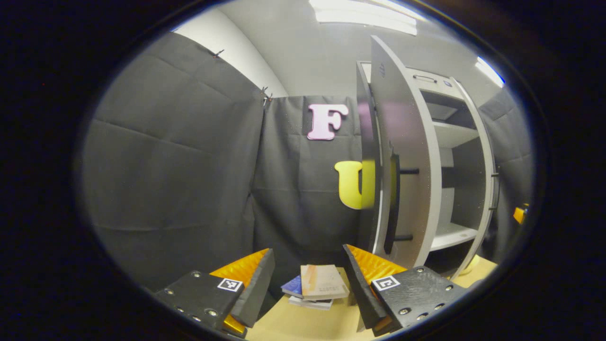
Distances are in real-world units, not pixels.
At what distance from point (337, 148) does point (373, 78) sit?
2.161 feet

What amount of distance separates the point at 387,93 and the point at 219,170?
32.52 inches

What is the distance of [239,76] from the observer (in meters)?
0.846

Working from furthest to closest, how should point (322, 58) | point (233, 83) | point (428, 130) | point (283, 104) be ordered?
point (322, 58), point (283, 104), point (233, 83), point (428, 130)

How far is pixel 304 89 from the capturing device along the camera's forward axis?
2.765 m

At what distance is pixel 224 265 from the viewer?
629 millimetres

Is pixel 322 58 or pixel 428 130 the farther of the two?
pixel 322 58

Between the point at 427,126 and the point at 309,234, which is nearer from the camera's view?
the point at 427,126

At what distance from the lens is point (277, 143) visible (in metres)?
1.073

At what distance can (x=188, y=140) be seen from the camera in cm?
53.4

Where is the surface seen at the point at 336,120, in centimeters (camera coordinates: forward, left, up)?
(106.4, -25.2, 44.9)

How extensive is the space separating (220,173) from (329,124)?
83.9cm

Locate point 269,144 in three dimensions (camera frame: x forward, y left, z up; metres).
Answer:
(1.075, 0.249, 0.234)

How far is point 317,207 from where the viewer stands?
3.061 feet

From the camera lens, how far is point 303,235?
910mm

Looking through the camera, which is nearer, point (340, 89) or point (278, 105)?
point (278, 105)

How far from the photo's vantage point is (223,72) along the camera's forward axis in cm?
68.8

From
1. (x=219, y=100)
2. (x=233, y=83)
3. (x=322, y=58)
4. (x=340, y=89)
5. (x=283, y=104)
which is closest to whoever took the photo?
(x=219, y=100)

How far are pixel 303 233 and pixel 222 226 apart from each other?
50.6 centimetres

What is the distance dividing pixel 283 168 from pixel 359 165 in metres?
0.497

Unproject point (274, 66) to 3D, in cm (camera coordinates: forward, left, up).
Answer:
(201.0, 51.7, 214.2)

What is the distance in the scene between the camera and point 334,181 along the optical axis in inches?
37.60

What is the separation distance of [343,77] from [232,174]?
2.701m
